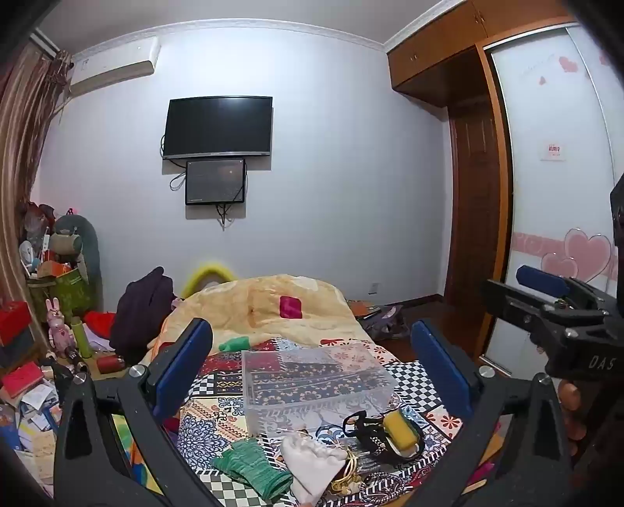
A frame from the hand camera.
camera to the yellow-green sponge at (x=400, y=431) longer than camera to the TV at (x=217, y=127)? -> No.
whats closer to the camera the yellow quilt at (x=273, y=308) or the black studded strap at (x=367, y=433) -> The black studded strap.
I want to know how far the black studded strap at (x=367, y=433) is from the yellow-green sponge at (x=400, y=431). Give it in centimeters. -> 4.8 centimeters.
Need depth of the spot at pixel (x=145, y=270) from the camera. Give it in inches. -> 54.6 inches.
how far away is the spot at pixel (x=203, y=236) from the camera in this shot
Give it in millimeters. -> 1495 millimeters.
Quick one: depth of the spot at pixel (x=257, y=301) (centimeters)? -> 83.4 centimeters.
